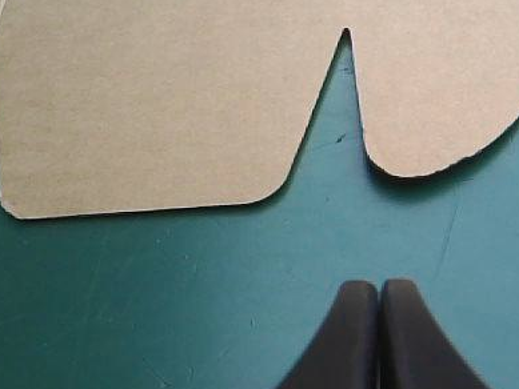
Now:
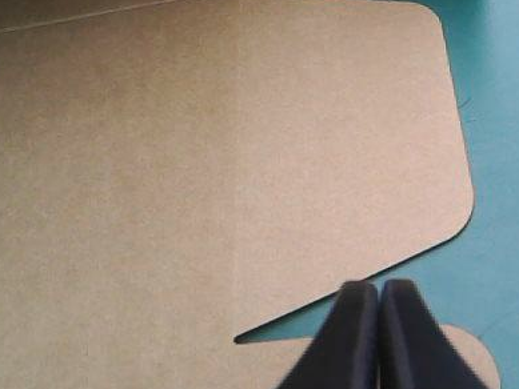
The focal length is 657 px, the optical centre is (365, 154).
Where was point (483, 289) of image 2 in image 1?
[385, 246]
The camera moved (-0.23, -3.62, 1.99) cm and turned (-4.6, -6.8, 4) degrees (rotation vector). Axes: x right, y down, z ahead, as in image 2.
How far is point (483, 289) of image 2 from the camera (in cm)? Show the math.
In image 1: (385, 246)
Lens distortion: small
Corrected for the turn = (385, 246) rotated by (4.6, 6.8, -4) degrees = (468, 189)
Disparity in y = 189 − 289 = -100 px
Pixels from centre = 189 − 154 = 35 px
Depth = (focal length × move down − pixels from centre × move ahead) / disparity = (657 × (-3.62) − 35 × 1.99) / (-100) = (-2378.34 − 69.65) / (-100) = -2447.99 / (-100) = 24.5 cm
